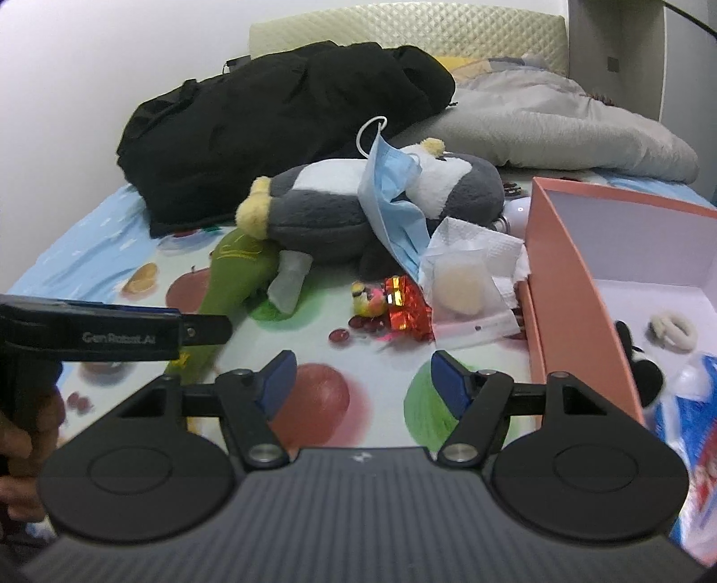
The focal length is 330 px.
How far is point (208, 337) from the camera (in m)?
0.17
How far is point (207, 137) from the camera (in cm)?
48.0
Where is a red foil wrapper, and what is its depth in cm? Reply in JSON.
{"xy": [409, 314], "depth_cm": 28.4}
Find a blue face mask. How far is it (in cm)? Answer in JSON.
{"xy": [392, 171], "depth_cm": 32.1}
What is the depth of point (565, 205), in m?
0.29
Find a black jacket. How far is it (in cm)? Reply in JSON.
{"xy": [195, 146], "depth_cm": 47.5}
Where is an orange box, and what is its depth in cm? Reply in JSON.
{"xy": [611, 254], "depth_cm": 30.6}
